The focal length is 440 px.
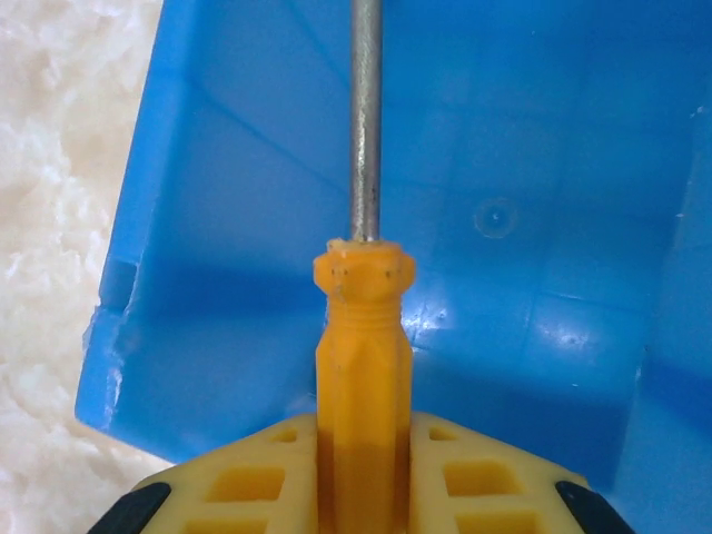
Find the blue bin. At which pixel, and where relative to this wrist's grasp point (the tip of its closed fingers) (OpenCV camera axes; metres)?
(534, 167), offset (0.071, -0.077, 0.081)

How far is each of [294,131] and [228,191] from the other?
0.035 metres

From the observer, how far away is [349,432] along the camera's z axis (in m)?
0.073

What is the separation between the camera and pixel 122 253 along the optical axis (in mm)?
95

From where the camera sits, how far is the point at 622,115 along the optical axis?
16.6 cm

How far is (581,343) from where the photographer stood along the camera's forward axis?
0.166m

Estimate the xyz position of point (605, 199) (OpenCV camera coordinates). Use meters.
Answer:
(0.096, -0.028, 0.166)

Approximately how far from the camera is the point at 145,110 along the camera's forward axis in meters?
0.095

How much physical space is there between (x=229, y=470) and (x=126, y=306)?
46mm

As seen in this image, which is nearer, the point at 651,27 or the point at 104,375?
the point at 104,375

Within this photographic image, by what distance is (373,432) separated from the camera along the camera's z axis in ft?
0.241

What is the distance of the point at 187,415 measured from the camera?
4.63 inches

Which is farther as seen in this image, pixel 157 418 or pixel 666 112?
pixel 666 112

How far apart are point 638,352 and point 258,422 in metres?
0.141

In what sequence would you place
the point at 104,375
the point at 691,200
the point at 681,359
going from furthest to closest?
the point at 691,200 > the point at 681,359 > the point at 104,375

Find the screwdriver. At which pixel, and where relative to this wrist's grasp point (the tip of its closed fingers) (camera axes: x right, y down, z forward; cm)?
(363, 356), offset (0.1, -2.1, -2.1)

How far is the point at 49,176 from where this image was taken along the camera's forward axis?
25.6 centimetres

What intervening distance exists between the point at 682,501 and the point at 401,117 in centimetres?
16.4

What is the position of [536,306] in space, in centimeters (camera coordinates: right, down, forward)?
(7.1, 1.4, 17.2)
